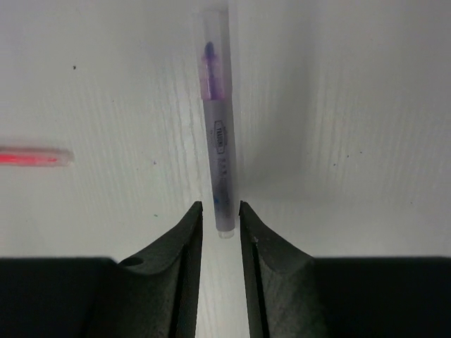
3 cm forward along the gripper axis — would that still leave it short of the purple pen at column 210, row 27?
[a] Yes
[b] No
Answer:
a
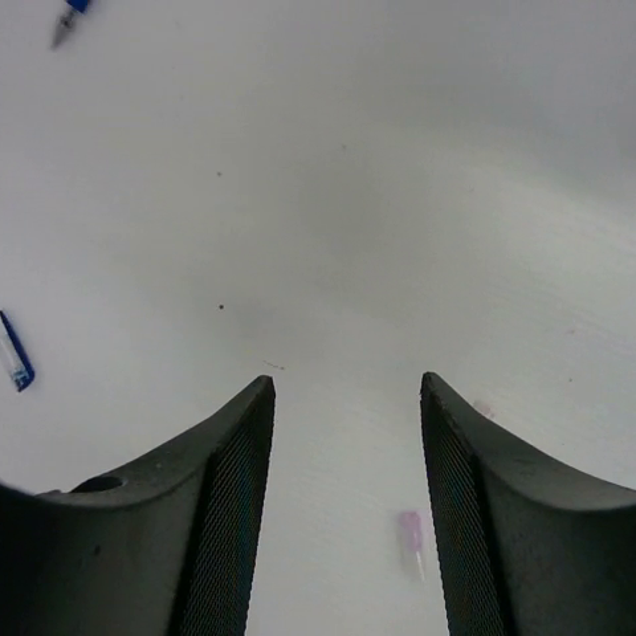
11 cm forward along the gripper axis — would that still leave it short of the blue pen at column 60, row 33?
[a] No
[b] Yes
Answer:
b
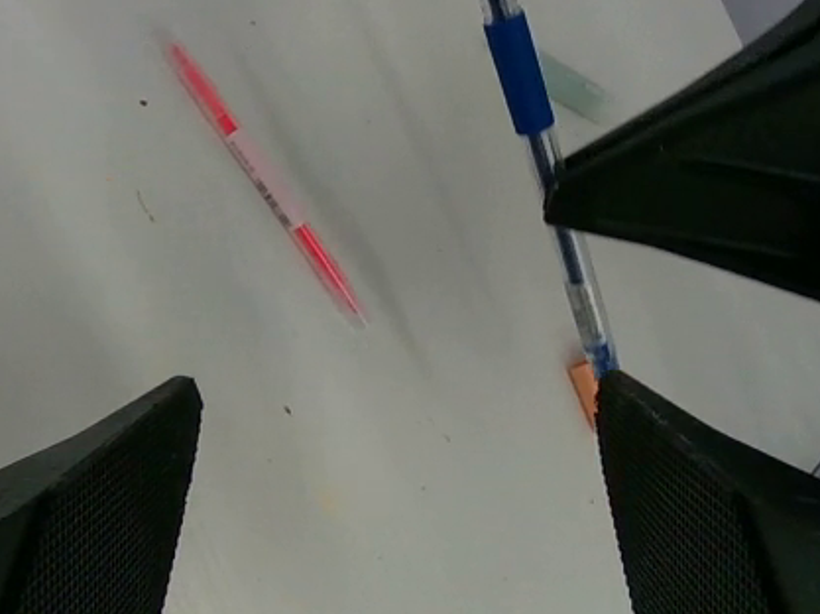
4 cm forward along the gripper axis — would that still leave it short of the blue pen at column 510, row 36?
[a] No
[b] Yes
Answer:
b
